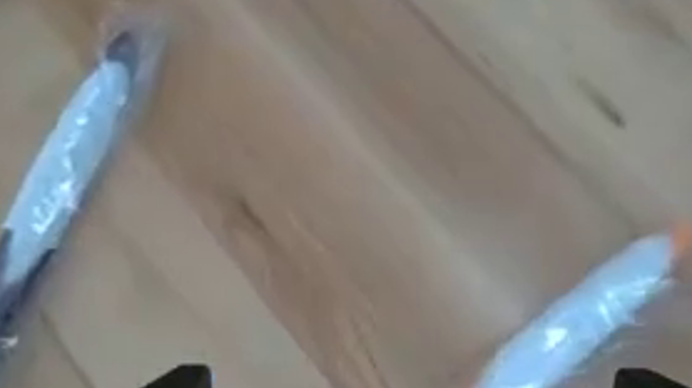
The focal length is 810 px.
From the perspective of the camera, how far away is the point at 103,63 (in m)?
0.21

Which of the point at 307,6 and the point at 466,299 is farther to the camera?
the point at 307,6

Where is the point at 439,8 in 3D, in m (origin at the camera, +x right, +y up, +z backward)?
(0.024, 0.047, -0.214)

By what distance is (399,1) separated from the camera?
8.49 inches

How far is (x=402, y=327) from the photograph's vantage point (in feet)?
0.60

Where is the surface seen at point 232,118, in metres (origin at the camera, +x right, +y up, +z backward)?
(-0.029, 0.019, -0.207)

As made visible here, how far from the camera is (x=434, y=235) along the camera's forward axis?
0.629ft

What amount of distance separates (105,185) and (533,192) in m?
0.10

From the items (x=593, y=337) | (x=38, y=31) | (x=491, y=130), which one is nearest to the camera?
(x=593, y=337)

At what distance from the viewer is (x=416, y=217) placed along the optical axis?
0.635 feet

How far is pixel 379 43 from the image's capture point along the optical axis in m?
0.21

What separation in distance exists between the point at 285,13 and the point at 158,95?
0.04 metres

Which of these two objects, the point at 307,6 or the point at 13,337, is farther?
the point at 307,6

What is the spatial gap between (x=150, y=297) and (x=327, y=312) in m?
0.04

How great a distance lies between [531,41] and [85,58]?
0.12 metres

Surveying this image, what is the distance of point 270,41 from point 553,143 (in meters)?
0.08

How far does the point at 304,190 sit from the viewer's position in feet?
0.65

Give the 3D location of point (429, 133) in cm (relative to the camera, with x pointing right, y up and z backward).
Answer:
(2.0, 1.5, -20.1)

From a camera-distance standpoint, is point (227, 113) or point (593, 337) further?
point (227, 113)

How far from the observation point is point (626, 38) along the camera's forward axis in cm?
20.6

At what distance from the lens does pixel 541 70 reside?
0.20m

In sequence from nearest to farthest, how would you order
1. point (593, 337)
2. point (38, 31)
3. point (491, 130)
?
point (593, 337) < point (491, 130) < point (38, 31)

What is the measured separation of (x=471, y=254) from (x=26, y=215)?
0.11m
